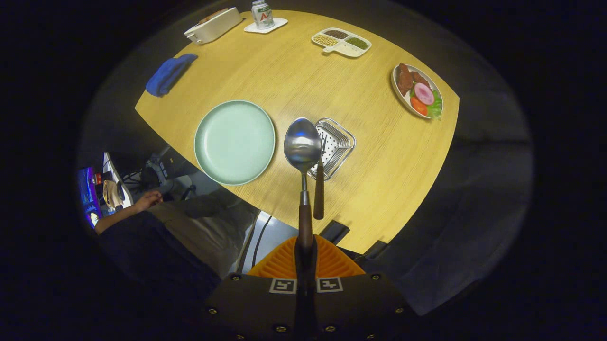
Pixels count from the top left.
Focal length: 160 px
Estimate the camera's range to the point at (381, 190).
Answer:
About 36.5 centimetres
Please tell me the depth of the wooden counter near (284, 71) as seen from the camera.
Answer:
About 29.9 centimetres
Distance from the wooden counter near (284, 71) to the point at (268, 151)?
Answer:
About 24.2 centimetres
